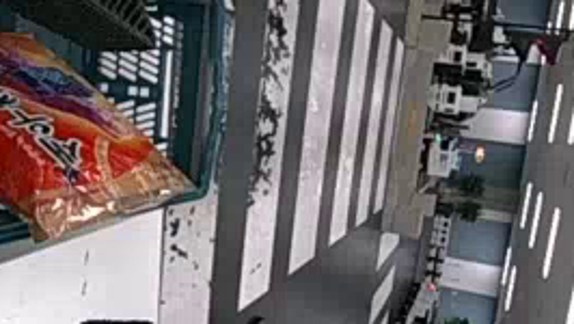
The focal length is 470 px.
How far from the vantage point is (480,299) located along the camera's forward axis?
42.439ft

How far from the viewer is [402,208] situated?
6.586m

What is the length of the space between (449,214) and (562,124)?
5.247 m

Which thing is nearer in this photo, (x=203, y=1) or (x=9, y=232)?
(x=9, y=232)

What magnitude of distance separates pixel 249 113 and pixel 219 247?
0.705 metres

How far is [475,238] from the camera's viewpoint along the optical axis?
42.976 ft

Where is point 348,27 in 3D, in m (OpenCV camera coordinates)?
(0.504, -1.085, 3.793)

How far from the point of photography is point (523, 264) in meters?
10.014

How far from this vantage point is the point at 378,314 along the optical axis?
741.3 cm

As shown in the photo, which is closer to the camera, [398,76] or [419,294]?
[398,76]

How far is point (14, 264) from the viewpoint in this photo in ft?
1.567

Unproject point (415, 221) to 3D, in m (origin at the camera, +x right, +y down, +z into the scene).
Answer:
(1.810, 0.834, 6.411)

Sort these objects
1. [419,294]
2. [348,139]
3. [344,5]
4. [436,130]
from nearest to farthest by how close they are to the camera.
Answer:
[344,5], [348,139], [436,130], [419,294]

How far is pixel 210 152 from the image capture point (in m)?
0.480

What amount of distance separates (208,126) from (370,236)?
564.4 cm

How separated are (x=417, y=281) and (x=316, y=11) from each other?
429.96 inches

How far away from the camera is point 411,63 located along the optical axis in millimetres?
6527

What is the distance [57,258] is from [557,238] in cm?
829.0

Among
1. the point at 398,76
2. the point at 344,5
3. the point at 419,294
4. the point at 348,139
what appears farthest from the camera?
the point at 419,294

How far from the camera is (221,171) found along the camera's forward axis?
2.301 meters

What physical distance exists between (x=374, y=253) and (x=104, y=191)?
625.9 cm

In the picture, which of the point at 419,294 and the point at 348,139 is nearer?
the point at 348,139

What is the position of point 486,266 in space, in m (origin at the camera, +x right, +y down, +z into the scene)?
(5.785, 3.030, 12.930)
